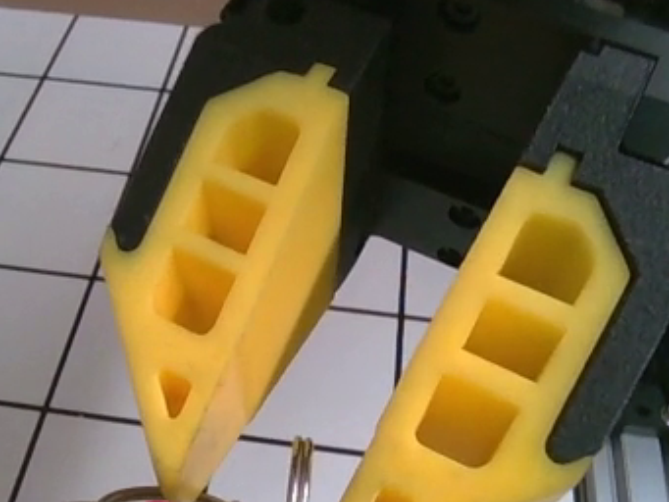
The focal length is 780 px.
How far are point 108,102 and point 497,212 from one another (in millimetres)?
557

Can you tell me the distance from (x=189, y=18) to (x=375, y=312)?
0.40 meters

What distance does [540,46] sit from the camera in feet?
0.40

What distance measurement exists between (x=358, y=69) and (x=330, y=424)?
0.34 metres

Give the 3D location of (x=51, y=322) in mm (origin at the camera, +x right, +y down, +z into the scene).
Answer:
(-176, 44, 468)

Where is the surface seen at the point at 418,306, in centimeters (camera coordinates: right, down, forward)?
(5.3, 3.6, 50.1)

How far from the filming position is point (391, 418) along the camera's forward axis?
10.2 cm

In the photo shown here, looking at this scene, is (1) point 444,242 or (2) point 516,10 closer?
(2) point 516,10

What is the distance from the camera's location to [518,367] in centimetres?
11.1

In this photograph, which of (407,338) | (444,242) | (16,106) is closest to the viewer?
(444,242)

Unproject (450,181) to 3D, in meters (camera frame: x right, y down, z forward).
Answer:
(0.022, -0.013, 0.154)

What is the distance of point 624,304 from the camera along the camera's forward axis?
0.10m

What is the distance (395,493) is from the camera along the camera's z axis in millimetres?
101

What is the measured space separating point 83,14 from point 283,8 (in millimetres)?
703

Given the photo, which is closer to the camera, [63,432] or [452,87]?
[452,87]

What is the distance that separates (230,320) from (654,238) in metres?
0.06

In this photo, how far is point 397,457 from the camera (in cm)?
10.0

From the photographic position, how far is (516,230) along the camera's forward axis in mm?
107

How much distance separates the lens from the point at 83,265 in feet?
1.64

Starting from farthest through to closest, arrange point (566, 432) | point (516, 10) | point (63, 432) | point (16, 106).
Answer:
point (16, 106), point (63, 432), point (516, 10), point (566, 432)

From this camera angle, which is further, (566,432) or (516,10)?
(516,10)

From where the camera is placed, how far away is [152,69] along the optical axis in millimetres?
648

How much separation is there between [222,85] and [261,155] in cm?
1.2
